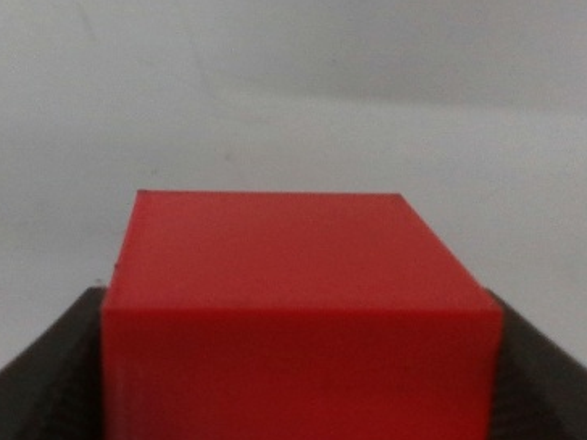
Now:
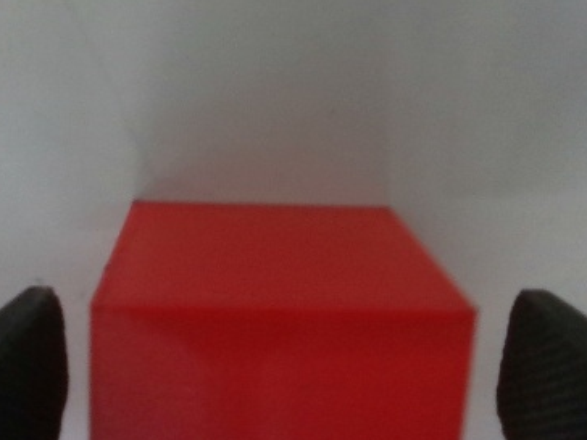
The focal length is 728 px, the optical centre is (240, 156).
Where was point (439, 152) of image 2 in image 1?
[407, 93]
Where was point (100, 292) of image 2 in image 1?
moved
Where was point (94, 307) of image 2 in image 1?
moved
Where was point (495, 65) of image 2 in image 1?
[450, 35]
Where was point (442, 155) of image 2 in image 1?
[410, 96]
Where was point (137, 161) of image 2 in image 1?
[199, 82]
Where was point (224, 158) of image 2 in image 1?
[258, 85]
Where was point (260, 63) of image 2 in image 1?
[288, 20]
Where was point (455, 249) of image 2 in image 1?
[415, 165]
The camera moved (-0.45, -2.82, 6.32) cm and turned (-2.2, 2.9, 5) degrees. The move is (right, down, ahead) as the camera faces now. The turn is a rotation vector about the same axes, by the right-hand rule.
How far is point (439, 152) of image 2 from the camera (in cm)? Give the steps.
Match in image 1: (407, 93)
Lens distortion: small
Without the rotation = (407, 93) rotated by (2.2, -2.9, -5) degrees = (362, 53)
Disparity in y = 53 - 152 = -99 px
Pixels from centre = 53 - 156 = -103 px
Depth = (focal length * move down - pixels from centre * move ahead) / disparity = (728 * (-2.82) - (-103) * 6.32) / (-99) = (-2052.96 - (-650.96)) / (-99) = -1402 / (-99) = 14.2 cm
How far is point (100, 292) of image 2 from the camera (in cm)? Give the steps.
Match in image 1: it moved, so can't triangulate
Depth ~ 10.4 cm
